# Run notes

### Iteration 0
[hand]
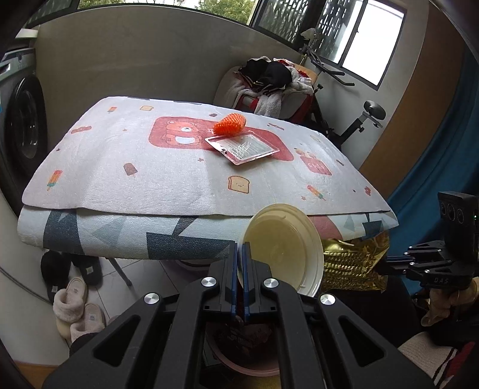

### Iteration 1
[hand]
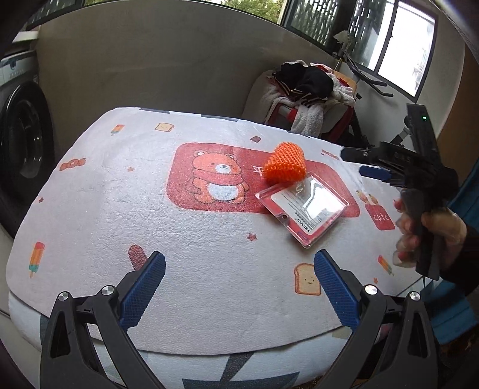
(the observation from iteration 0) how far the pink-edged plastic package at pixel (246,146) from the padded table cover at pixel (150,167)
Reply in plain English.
Roughly 22.5 cm.

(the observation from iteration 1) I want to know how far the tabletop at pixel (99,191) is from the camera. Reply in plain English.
That's 21.5 cm.

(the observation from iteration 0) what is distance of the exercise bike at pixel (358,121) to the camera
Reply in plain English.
About 114.5 cm.

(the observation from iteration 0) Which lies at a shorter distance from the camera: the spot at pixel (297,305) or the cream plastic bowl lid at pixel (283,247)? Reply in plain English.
The spot at pixel (297,305), it seems.

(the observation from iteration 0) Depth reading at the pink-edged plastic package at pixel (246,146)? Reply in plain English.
I'd say 42.4 cm.

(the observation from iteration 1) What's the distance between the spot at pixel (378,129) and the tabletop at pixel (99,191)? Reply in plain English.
180.7 cm or so.

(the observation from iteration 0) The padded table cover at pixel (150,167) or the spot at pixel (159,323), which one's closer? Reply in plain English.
I'd say the spot at pixel (159,323).

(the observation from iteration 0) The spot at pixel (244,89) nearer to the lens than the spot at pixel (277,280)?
no

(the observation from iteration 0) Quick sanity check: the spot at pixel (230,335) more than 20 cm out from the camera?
yes

